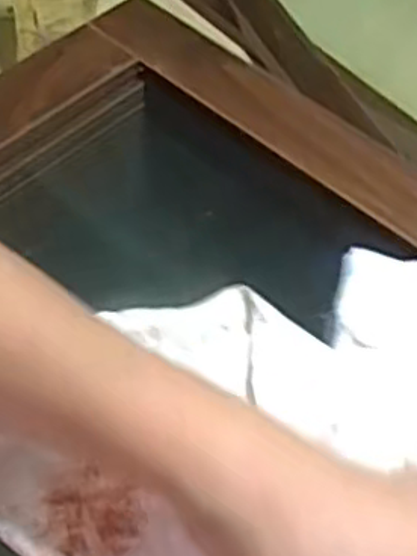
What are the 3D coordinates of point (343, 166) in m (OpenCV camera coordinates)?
(0.071, -0.058, 0.482)

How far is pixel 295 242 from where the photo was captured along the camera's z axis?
47.7 cm

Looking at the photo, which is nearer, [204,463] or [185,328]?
[204,463]

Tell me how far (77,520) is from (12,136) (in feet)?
0.720

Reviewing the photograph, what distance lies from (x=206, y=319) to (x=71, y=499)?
0.107 metres

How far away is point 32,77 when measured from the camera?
1.609ft

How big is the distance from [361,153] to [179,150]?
0.341ft

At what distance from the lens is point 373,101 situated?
86.1 centimetres

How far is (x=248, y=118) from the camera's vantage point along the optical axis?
1.647ft

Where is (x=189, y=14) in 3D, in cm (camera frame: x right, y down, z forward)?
(-1.9, -25.5, 88.3)

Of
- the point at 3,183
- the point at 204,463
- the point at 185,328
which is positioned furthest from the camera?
the point at 3,183

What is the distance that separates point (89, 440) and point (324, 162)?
0.246 meters

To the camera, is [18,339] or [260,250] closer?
[18,339]

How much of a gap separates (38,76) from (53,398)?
26.0 centimetres

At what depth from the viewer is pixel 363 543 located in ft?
0.884

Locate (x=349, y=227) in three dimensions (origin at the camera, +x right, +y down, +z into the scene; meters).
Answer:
(0.071, -0.025, 0.461)

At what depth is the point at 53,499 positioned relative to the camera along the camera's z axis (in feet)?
1.131

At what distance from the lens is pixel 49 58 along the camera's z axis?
51.7 centimetres

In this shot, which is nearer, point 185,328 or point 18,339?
point 18,339

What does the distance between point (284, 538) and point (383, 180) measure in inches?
9.85

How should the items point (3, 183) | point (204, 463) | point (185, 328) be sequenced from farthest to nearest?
1. point (3, 183)
2. point (185, 328)
3. point (204, 463)

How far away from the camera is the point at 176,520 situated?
329 mm

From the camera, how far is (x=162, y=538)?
0.331 m
